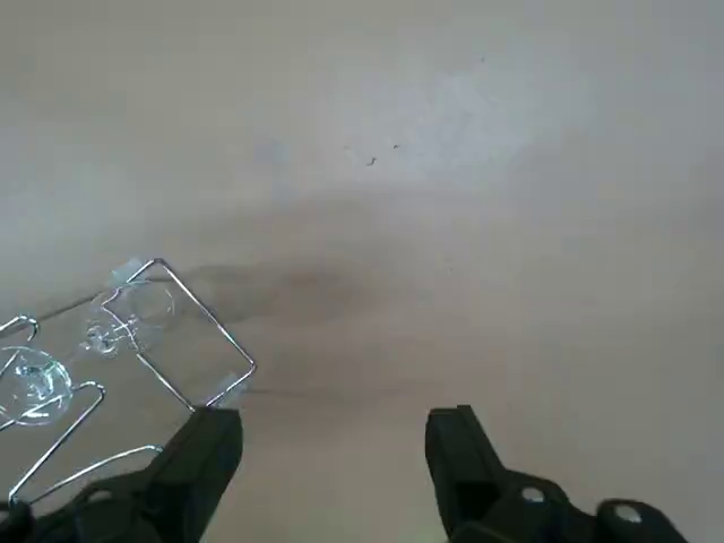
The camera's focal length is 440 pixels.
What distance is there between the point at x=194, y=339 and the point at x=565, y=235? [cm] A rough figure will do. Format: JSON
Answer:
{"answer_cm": 51}
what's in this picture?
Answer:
Two black gripper fingers reach over a pale, smooth surface, with a bent shiny wire object with clear round parts at the left.
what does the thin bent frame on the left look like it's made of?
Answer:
It looks like shiny metal wire.
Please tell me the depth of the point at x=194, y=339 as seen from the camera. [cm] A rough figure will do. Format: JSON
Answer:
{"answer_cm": 59}
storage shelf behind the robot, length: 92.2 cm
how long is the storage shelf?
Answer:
The storage shelf is 92.2 cm long.
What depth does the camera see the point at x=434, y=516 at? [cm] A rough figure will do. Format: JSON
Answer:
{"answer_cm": 66}
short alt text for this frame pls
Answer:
Wire frame with clear discs near black gripper
